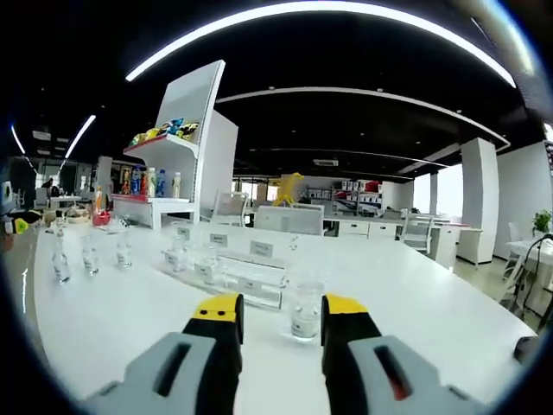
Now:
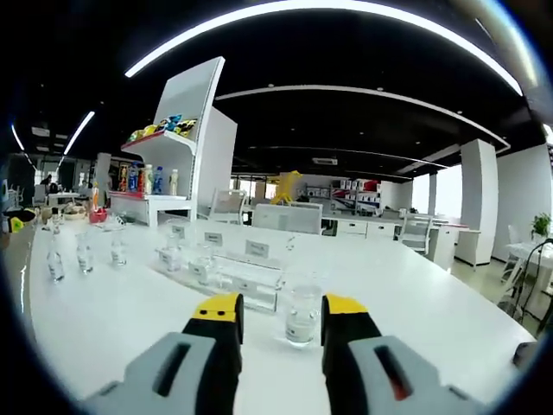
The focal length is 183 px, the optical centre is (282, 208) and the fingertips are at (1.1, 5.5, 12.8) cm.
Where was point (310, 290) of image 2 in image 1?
[314, 286]
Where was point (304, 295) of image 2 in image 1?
[308, 290]
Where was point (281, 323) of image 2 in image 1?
[286, 319]
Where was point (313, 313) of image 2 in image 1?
[316, 308]
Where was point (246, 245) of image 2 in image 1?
[251, 246]
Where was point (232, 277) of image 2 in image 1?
[237, 277]
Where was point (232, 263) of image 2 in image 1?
[236, 263]
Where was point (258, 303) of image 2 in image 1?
[263, 301]
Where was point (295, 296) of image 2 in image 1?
[300, 292]
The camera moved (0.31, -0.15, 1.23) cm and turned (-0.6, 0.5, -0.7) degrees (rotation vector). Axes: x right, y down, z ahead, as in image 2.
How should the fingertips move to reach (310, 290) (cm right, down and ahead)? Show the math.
Match in image 1: (314, 286)
Lens distortion: small
Without the rotation = (314, 286) rotated by (0.6, -0.5, 0.7) degrees = (311, 284)
Disparity in y = 284 - 290 = -6 px, too small to triangulate
Depth by eye ~ 20.5 cm
Right of the camera ~ 3.4 cm
Down from the camera ~ 10.0 cm
From the fingertips = (right, down, depth) - fingertips = (3.4, 10.0, 20.5) - (1.1, 5.5, 12.8) = (2.3, 4.5, 7.7) cm
Between the fingers? no
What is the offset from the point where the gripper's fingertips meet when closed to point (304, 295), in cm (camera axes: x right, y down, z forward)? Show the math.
Match in image 1: (308, 290)
Lens distortion: small
Without the rotation = (308, 290) rotated by (0.6, -0.5, 0.7) degrees = (305, 288)
Disparity in y = 288 - 295 = -7 px, too small to triangulate
Depth by eye ~ 19.8 cm
Right of the camera ~ 2.6 cm
Down from the camera ~ 10.3 cm
From the fingertips = (right, down, depth) - fingertips = (2.6, 10.3, 19.8) - (1.1, 5.5, 12.8) = (1.5, 4.8, 7.0) cm
Between the fingers? no
